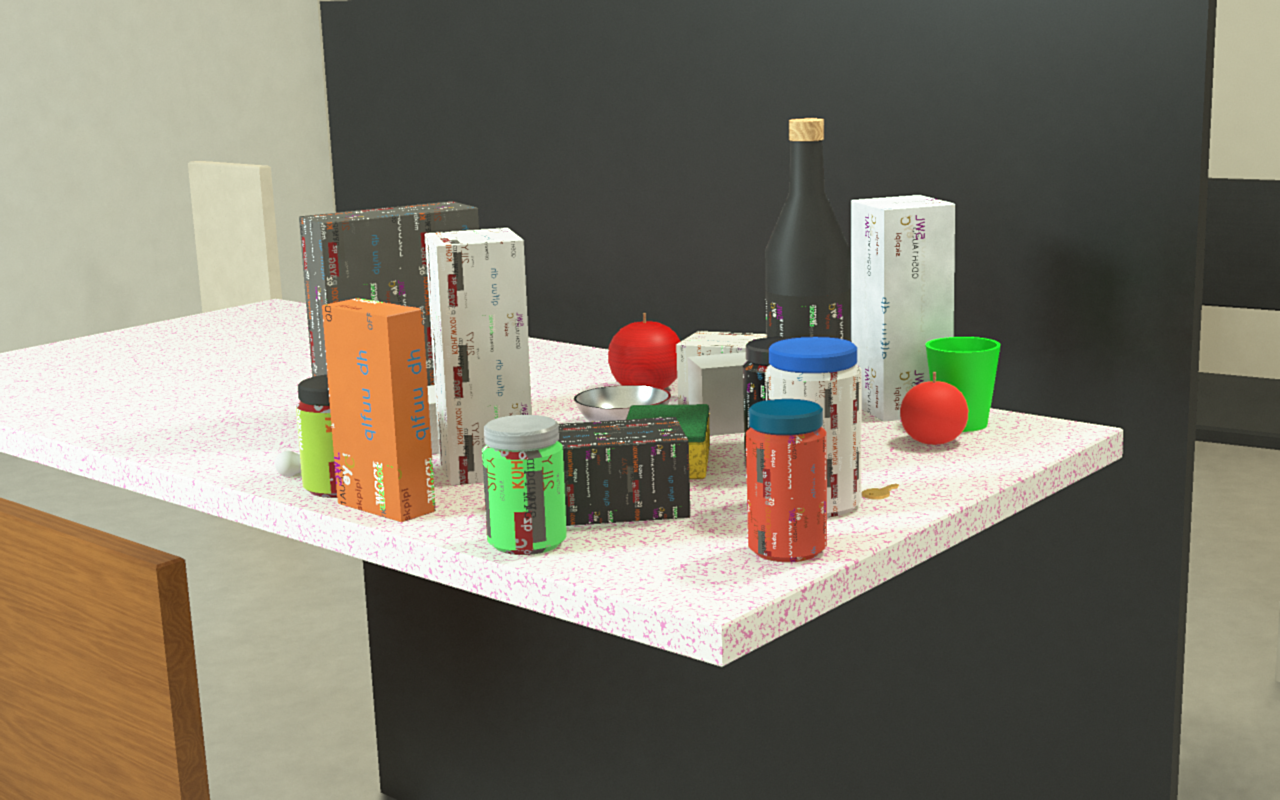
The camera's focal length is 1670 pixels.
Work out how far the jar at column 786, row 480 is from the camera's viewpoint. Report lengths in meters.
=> The depth is 1.23 m.
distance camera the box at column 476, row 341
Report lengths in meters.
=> I'd estimate 1.45 m.
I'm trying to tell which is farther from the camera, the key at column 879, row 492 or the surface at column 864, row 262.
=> The surface at column 864, row 262.
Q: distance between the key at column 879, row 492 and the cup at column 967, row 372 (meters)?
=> approx 0.22 m
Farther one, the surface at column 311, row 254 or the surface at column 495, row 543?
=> The surface at column 311, row 254 is more distant.
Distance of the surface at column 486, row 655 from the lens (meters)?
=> That's 2.46 m.
